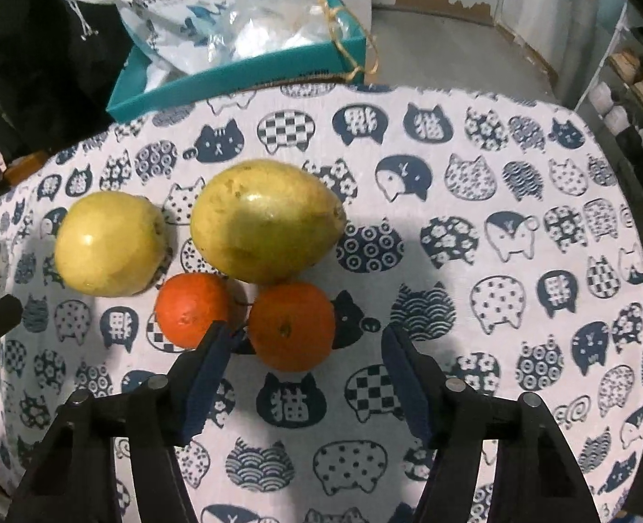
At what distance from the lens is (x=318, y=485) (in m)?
0.124

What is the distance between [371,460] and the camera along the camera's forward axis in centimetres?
13.0

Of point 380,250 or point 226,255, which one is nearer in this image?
point 226,255

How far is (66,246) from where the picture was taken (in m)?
0.115

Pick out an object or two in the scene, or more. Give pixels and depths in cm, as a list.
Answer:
- cat-print tablecloth (500, 234): 16.6 cm

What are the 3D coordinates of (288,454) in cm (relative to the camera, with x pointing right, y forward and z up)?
(-1.7, 13.4, -10.9)

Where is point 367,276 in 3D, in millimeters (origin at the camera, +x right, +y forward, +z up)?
(27, 167, -9)

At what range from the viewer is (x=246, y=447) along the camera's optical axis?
135mm

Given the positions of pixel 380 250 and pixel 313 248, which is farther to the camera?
pixel 380 250

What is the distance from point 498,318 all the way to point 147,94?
1.365ft

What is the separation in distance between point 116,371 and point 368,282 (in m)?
0.181

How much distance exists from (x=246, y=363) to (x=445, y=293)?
0.409ft

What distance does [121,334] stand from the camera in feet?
0.518

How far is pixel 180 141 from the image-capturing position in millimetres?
187

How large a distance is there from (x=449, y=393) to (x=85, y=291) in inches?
7.41

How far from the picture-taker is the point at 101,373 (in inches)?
5.77

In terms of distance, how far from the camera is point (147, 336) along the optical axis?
157 mm

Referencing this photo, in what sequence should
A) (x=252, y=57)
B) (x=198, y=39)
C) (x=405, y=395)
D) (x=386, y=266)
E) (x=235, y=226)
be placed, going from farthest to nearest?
1. (x=198, y=39)
2. (x=252, y=57)
3. (x=386, y=266)
4. (x=235, y=226)
5. (x=405, y=395)
